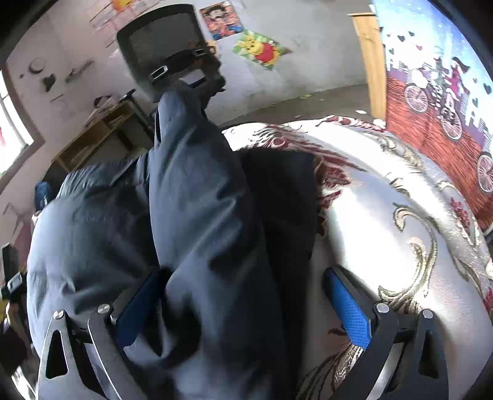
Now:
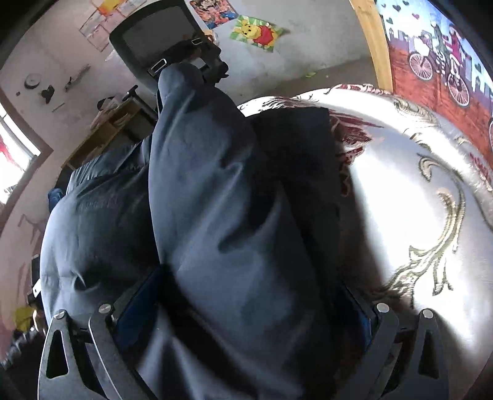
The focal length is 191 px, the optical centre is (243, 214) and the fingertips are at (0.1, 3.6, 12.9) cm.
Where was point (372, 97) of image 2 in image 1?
[361, 136]
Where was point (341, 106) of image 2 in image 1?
[328, 143]
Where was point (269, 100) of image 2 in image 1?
[260, 129]
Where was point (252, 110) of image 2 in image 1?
[242, 140]
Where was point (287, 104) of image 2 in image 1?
[277, 135]
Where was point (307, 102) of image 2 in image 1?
[296, 134]
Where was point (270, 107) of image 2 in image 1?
[260, 138]
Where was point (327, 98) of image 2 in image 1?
[316, 131]
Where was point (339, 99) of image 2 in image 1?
[327, 134]
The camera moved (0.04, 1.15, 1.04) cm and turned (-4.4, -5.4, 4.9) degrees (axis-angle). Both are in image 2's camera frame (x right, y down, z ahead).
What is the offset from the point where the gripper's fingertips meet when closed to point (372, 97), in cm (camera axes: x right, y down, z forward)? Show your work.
Match in image 1: (361, 136)
Lens distortion: too large to triangulate
Depth ≈ 14.0 cm
Right of the camera ≈ 13.9 cm
Down from the camera ≈ -12.6 cm
Offset = (right, down, depth) - fingertips = (13.9, -12.6, 14.0) - (0.1, 3.6, 12.9) = (13.8, -16.2, 1.1) cm
Is that point where the fingertips would close? no
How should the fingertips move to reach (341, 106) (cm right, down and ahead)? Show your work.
Match in image 1: (328, 143)
Lens distortion: too large to triangulate
Depth ≈ 15.6 cm
Right of the camera ≈ 10.2 cm
Down from the camera ≈ -11.2 cm
Offset = (right, down, depth) - fingertips = (10.2, -11.2, 15.6) - (0.1, 3.6, 12.9) = (10.1, -14.8, 2.7) cm
Is that point where the fingertips would close? no
